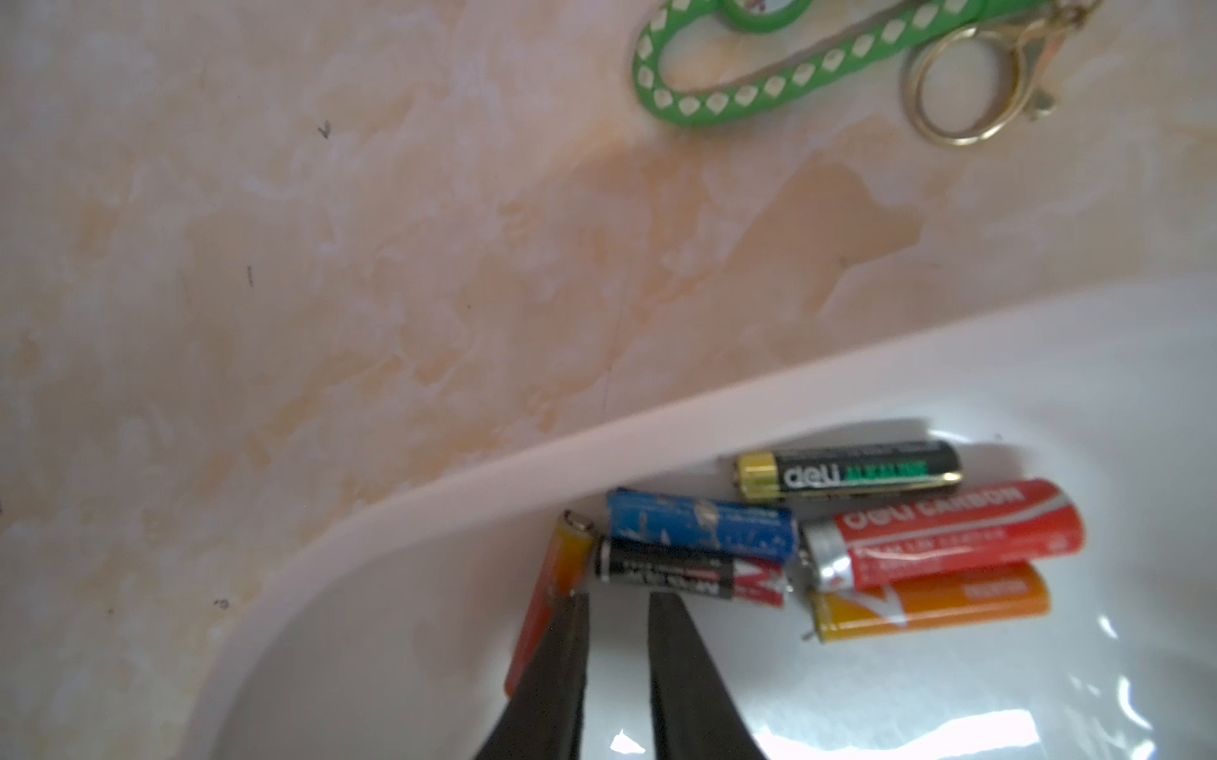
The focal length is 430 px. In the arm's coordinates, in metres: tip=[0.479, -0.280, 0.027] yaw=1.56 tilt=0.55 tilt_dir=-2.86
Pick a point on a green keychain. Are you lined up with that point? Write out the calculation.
Green keychain: at (1008, 35)
Spot straight below the gripper: (623, 590)
Gap right in the image ≈ 0.088 m
Gap up in the image ≈ 0.119 m
Image right, in the arm's axes = (cos(yaw), sin(yaw)) = (cos(1.56), sin(1.56)) = (0.011, 1.000)
Image up, in the arm's axes = (-sin(yaw), cos(yaw)) = (-1.000, 0.011)
Move = gap right × image right + gap up × image up = 0.088 × (0.011, 1.000) + 0.119 × (-1.000, 0.011) = (-0.118, 0.089) m
Goal = tip + move = (0.479, -0.280) + (-0.118, 0.089) = (0.361, -0.191) m
Distance to move = √((-0.118)² + 0.089²) = 0.148 m
Lined up (within 0.02 m)? 0.148 ≥ 0.02, so no
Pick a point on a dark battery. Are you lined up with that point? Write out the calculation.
Dark battery: at (712, 574)
Spot straight below the gripper: (623, 590)
Gap right in the image ≈ 0.022 m
Gap up in the image ≈ 0.008 m
Image right, in the arm's axes = (cos(yaw), sin(yaw)) = (cos(1.56), sin(1.56)) = (0.011, 1.000)
Image up, in the arm's axes = (-sin(yaw), cos(yaw)) = (-1.000, 0.011)
Move = gap right × image right + gap up × image up = 0.022 × (0.011, 1.000) + 0.008 × (-1.000, 0.011) = (-0.008, 0.022) m
Goal = tip + move = (0.479, -0.280) + (-0.008, 0.022) = (0.471, -0.258) m
Distance to move = √((-0.008)² + 0.022²) = 0.023 m
Lined up (within 0.02 m)? 0.023 ≥ 0.02, so no
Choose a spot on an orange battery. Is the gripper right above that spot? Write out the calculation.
Orange battery: at (991, 595)
Spot straight below the gripper: (623, 590)
Gap right in the image ≈ 0.078 m
Gap up in the image ≈ 0.007 m
Image right, in the arm's axes = (cos(yaw), sin(yaw)) = (cos(1.56), sin(1.56)) = (0.011, 1.000)
Image up, in the arm's axes = (-sin(yaw), cos(yaw)) = (-1.000, 0.011)
Move = gap right × image right + gap up × image up = 0.078 × (0.011, 1.000) + 0.007 × (-1.000, 0.011) = (-0.006, 0.078) m
Goal = tip + move = (0.479, -0.280) + (-0.006, 0.078) = (0.473, -0.202) m
Distance to move = √((-0.006)² + 0.078²) = 0.078 m
Lined up (within 0.02 m)? 0.078 ≥ 0.02, so no
